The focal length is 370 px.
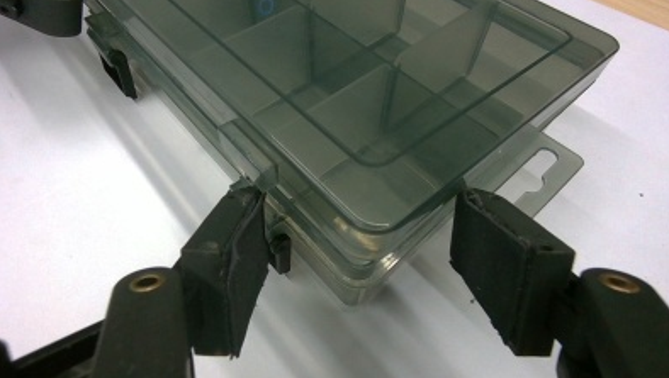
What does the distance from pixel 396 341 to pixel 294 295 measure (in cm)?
3.8

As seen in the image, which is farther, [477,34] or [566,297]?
[477,34]

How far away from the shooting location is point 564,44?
0.450 feet

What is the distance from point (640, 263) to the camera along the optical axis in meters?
0.140

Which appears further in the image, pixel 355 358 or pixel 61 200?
pixel 61 200

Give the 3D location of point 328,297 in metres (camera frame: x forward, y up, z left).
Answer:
(0.129, -0.038, 0.002)

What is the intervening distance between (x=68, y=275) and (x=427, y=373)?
12.9cm

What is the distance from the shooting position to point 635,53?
20.7 cm

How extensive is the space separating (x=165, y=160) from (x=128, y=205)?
0.083 ft

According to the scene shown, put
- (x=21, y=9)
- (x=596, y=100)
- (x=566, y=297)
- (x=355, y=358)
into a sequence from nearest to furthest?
1. (x=566, y=297)
2. (x=355, y=358)
3. (x=21, y=9)
4. (x=596, y=100)

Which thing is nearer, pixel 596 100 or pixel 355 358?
pixel 355 358

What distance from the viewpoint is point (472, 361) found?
119 millimetres

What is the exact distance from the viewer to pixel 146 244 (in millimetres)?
138

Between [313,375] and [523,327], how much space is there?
70mm

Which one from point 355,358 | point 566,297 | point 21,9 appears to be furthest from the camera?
point 21,9

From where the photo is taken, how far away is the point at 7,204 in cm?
14.6

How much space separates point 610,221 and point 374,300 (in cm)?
10.3

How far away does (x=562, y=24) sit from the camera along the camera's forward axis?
5.70 inches

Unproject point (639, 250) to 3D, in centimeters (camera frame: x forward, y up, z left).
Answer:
(14.2, -2.4, -11.7)

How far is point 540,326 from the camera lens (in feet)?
0.228

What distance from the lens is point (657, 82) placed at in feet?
0.638

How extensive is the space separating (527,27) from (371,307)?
0.417 feet

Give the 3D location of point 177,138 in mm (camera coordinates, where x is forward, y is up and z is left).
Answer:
(167, 23, 72)
